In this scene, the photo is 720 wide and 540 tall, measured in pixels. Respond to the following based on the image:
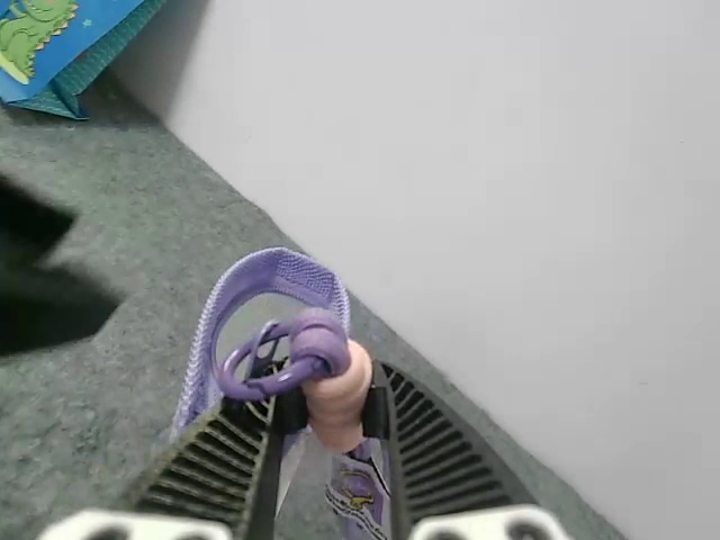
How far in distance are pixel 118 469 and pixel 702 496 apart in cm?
46.3

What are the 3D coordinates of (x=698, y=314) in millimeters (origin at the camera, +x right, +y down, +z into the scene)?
(258, 35, 403)

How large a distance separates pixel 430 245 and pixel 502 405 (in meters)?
0.174

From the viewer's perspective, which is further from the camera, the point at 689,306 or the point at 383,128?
the point at 383,128

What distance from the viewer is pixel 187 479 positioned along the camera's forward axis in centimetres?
8.2

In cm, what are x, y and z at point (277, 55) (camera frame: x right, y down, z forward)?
(-9.7, -21.9, 51.8)

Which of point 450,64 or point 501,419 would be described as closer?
point 450,64

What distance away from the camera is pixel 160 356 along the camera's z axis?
14.75 inches

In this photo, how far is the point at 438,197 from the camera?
1.563ft

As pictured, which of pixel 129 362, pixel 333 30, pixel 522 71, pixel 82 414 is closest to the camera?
pixel 82 414

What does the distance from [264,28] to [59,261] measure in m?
0.299

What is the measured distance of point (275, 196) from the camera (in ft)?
1.857

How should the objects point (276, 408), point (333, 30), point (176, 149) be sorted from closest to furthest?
point (276, 408)
point (333, 30)
point (176, 149)

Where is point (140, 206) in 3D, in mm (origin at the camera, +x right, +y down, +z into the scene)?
(-220, -61, 482)

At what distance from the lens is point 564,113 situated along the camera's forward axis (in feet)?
1.342

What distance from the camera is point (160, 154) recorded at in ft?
1.833

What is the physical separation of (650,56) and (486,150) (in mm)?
137

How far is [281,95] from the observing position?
52.7cm

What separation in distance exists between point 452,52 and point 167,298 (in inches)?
12.50

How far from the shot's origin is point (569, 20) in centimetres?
39.1

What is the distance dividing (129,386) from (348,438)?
28.2cm

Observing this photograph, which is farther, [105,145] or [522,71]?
[105,145]

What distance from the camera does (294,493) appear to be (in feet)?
1.146
